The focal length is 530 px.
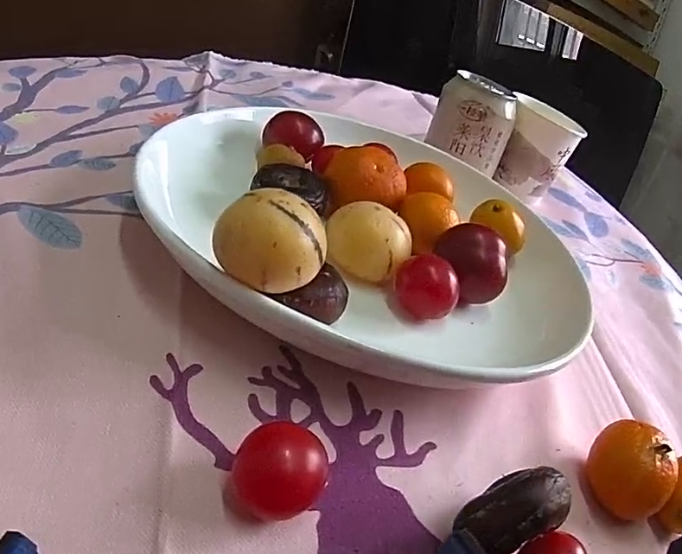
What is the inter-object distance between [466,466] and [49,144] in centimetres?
31.6

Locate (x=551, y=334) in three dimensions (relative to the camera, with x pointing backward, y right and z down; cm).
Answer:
(-26.0, 11.0, 2.4)

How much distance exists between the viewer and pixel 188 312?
217mm

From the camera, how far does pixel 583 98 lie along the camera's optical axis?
1263 mm

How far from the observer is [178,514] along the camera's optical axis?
14.4 centimetres

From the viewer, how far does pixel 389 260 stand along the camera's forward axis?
25.1 centimetres

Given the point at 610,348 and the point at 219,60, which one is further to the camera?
the point at 219,60

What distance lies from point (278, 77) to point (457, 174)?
0.243 metres

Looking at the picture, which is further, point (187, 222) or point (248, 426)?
point (187, 222)

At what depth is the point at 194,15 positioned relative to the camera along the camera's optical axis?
0.981m

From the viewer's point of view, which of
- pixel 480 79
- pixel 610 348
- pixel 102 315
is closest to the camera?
pixel 102 315

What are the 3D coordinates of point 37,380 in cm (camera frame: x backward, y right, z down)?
(-16.5, -10.8, 3.4)

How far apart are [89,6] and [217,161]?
855 millimetres

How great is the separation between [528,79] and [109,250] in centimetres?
121.8

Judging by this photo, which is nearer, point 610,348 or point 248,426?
point 248,426

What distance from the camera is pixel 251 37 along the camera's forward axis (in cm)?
104.5

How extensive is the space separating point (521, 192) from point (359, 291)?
0.266 metres

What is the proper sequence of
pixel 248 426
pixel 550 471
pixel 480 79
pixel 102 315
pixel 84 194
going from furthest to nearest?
pixel 480 79 > pixel 84 194 > pixel 102 315 > pixel 248 426 > pixel 550 471

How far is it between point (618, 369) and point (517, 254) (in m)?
0.097

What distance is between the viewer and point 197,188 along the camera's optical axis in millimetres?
285

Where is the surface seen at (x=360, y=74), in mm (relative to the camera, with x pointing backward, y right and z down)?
(-1090, 55, -436)

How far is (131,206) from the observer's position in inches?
10.84

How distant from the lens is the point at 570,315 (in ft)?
0.882
